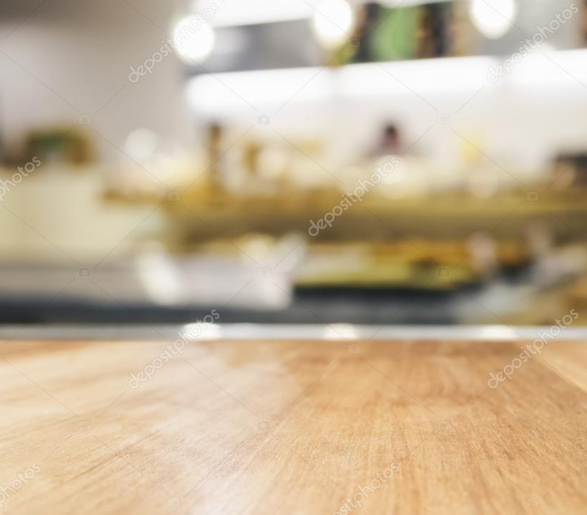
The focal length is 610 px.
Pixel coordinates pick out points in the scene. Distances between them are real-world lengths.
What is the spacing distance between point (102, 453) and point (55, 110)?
4.51 m

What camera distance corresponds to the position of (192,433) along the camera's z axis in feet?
1.36

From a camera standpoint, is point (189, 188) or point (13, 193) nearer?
point (189, 188)

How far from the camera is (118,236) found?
4361 millimetres

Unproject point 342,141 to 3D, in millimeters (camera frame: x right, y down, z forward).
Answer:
(312, -739, 3829)

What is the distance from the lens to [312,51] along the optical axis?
371 centimetres

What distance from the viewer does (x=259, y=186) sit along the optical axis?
3.59 metres

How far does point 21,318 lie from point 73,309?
187mm

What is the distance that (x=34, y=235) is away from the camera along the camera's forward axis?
4596 millimetres

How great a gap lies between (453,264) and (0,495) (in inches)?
117

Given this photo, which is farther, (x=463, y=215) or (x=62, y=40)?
(x=62, y=40)

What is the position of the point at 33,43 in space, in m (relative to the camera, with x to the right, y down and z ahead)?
(-1.88, -1.55, 4.42)

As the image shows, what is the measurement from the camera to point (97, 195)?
4296mm

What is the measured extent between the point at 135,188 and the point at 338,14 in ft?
5.98

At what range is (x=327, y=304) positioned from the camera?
8.16ft

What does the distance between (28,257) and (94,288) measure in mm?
2108

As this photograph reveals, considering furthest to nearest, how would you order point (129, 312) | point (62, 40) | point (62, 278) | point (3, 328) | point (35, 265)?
1. point (62, 40)
2. point (35, 265)
3. point (62, 278)
4. point (129, 312)
5. point (3, 328)

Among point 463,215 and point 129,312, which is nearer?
point 129,312

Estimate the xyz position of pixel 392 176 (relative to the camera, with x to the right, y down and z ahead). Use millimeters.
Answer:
(563, -464, 3432)

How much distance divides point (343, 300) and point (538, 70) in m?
2.00

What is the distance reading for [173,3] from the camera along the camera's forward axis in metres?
4.09

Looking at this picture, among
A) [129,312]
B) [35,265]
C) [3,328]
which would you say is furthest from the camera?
[35,265]

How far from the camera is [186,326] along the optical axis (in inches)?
36.7
